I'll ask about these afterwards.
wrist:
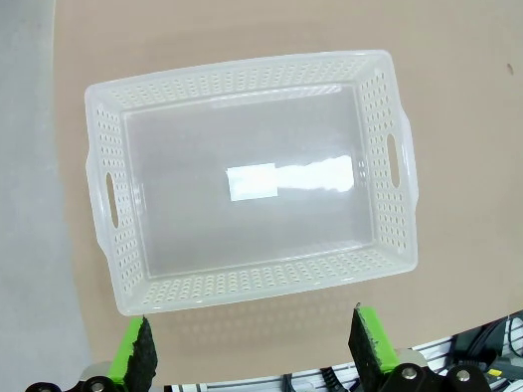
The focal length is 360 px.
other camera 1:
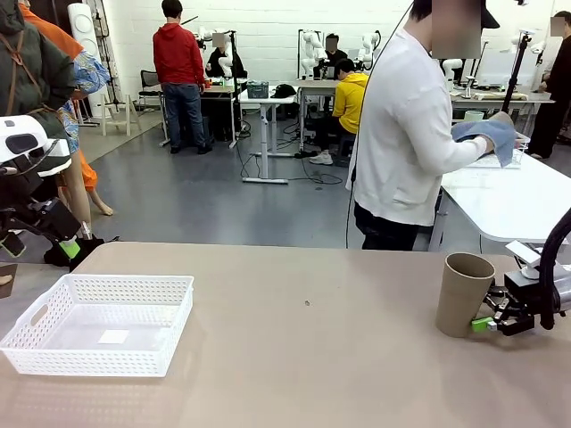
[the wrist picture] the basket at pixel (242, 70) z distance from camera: 31.4 centimeters
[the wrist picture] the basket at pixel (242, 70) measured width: 21.3 centimeters
